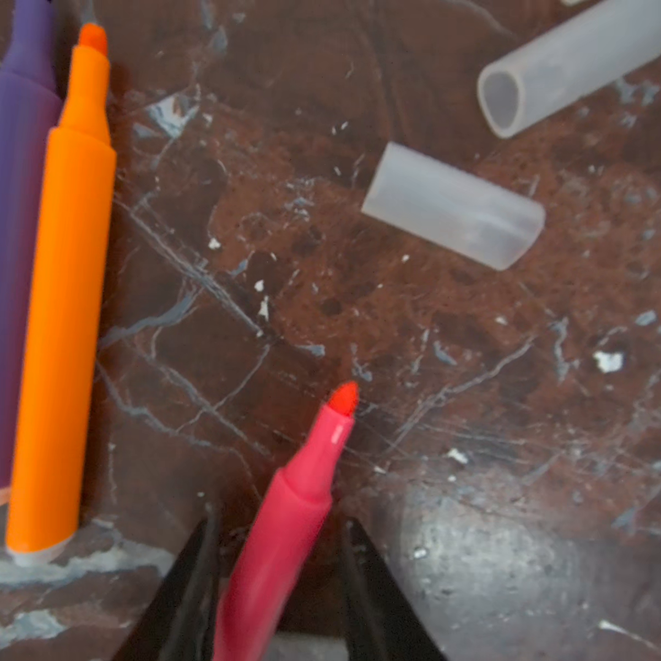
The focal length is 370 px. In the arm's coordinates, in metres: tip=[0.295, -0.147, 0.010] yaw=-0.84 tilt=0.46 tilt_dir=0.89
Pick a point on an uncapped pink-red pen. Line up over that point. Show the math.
Uncapped pink-red pen: at (289, 515)
Where the gripper would land: (275, 543)
Gap right in the picture ≈ 0.004 m
Gap up in the picture ≈ 0.012 m
Picture right, in the arm's axes = (cos(yaw), sin(yaw)) = (cos(-0.84), sin(-0.84)) = (0.667, -0.745)
Picture up, in the arm's axes = (-sin(yaw), cos(yaw)) = (0.745, 0.667)
Move = gap right * picture right + gap up * picture up = 0.004 * (0.667, -0.745) + 0.012 * (0.745, 0.667) = (0.012, 0.005) m
Target = tip + move = (0.295, -0.147) + (0.012, 0.005) = (0.307, -0.142) m
Length of the move = sqrt(0.012^2 + 0.005^2) = 0.013 m
Lined up before moving (within 0.02 m)? 0.013 < 0.02, so yes
